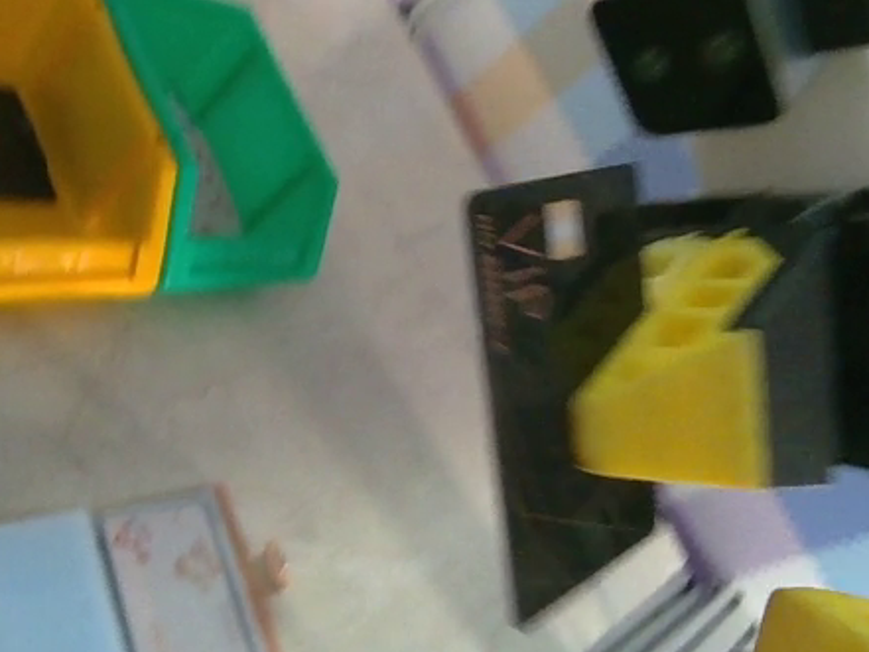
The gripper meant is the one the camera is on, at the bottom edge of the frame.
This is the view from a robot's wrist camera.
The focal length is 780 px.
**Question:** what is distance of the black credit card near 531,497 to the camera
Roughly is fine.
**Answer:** Approx. 15 cm

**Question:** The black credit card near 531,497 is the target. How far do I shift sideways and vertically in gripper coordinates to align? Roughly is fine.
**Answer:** 3 cm right, 2 cm down

